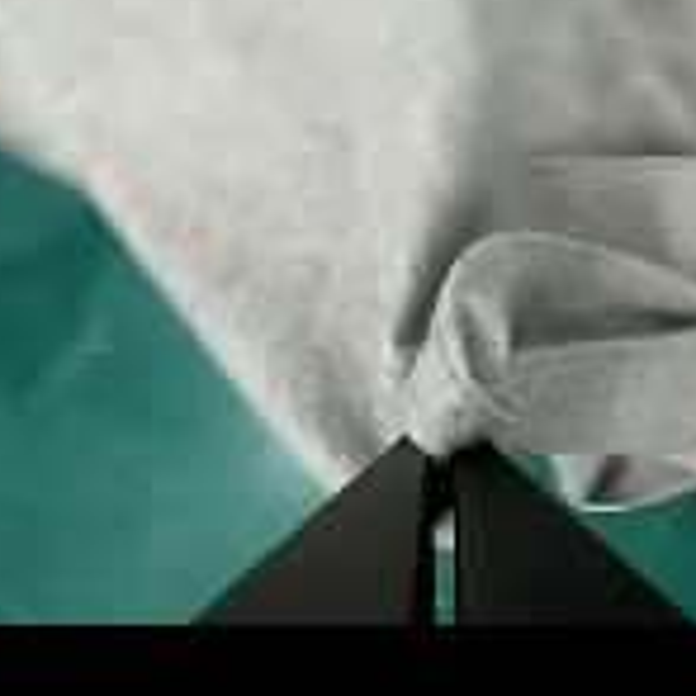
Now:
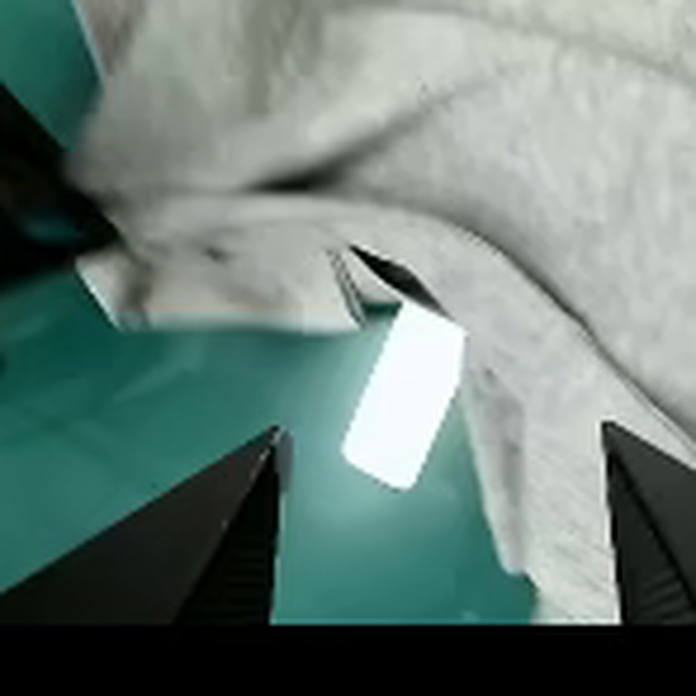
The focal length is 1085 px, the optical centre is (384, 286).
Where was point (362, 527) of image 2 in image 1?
hidden
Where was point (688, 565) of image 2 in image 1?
on the gripper
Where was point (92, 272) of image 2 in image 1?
moved
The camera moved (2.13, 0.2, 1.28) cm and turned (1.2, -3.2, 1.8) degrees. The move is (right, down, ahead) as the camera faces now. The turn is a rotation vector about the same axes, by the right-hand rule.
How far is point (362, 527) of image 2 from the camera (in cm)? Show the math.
Match in image 1: hidden, so can't triangulate
Estimated depth ≈ 35.0 cm
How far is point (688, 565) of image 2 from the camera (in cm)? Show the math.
Match in image 1: it moves with the camera, so can't triangulate
Estimated depth ≈ 12.2 cm
